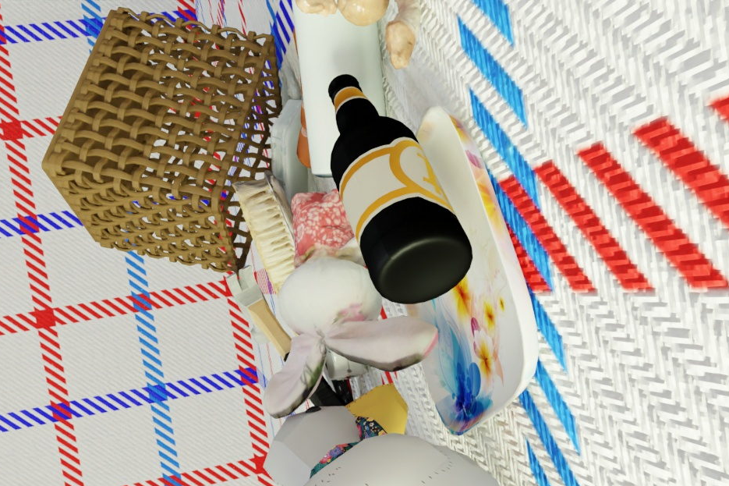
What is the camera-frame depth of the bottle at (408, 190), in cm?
45.3
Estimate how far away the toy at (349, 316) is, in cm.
55.8
